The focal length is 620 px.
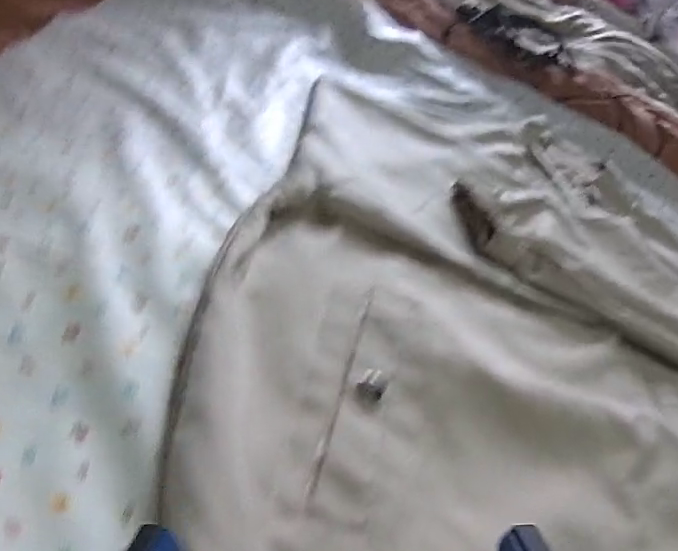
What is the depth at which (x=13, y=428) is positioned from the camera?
0.725 feet

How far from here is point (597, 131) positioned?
0.871 m

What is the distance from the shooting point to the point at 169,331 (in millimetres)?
295

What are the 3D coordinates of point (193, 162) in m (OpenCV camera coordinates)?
(-0.105, -0.084, 0.441)

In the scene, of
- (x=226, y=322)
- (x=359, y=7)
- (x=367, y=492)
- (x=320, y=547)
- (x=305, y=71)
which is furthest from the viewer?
(x=359, y=7)

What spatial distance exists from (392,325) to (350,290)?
35 millimetres

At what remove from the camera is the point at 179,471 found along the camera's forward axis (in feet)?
0.703

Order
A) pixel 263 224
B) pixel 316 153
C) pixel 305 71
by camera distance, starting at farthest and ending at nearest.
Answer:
pixel 305 71 > pixel 316 153 > pixel 263 224

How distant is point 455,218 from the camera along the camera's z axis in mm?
528

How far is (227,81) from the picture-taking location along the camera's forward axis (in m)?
0.589

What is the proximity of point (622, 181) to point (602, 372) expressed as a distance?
1.426ft

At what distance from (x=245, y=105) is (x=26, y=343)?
0.361m

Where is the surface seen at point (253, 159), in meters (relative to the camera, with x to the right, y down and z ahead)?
(-0.067, -0.093, 0.482)

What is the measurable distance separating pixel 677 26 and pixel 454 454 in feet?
6.188

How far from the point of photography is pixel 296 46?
2.347 ft

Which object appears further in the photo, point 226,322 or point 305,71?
point 305,71

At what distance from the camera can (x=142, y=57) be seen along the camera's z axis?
0.566 m

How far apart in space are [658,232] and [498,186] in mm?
290

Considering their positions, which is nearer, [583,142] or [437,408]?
[437,408]

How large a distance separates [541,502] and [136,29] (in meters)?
0.603

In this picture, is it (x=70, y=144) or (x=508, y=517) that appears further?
(x=70, y=144)

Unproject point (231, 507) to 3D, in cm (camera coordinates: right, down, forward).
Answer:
(-3.9, 8.3, 21.0)

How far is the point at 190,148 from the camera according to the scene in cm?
45.4
